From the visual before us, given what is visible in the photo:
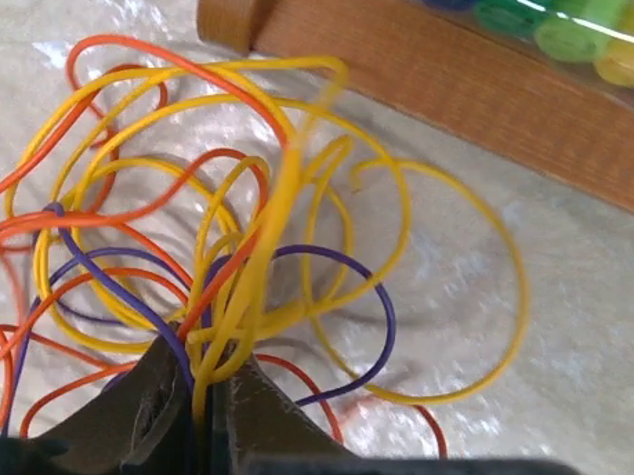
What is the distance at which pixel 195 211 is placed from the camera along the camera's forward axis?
155 mm

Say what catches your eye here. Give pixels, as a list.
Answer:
- cables (235,304)

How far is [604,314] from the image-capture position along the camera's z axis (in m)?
0.16

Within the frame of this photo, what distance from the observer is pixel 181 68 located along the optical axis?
0.14 meters

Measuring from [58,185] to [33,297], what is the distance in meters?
0.03

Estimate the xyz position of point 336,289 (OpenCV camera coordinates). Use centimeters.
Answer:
(0.4, 1.3, 15.8)

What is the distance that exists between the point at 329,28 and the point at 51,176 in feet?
0.28

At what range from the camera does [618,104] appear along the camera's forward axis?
0.12m

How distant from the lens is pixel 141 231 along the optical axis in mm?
156

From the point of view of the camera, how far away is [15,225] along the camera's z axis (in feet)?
0.49

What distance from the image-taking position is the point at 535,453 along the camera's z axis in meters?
0.17

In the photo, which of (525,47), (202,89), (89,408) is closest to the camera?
(89,408)

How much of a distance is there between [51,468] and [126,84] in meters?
0.13

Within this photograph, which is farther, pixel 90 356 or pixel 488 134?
pixel 90 356

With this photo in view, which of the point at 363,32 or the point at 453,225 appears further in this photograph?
the point at 453,225

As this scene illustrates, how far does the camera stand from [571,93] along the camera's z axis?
12.3cm

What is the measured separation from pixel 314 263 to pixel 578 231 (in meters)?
0.07

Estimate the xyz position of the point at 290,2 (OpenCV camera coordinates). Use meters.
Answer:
(-0.006, -0.047, 0.119)
